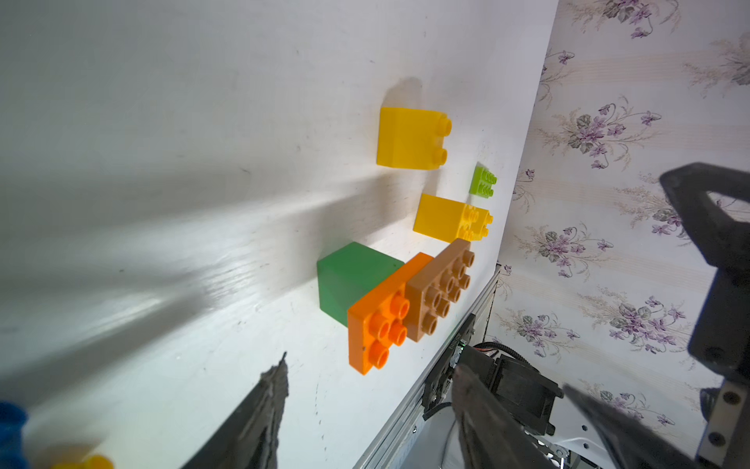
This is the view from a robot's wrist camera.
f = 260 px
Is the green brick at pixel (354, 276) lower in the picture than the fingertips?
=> no
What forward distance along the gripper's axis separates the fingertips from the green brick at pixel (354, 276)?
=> 5 centimeters
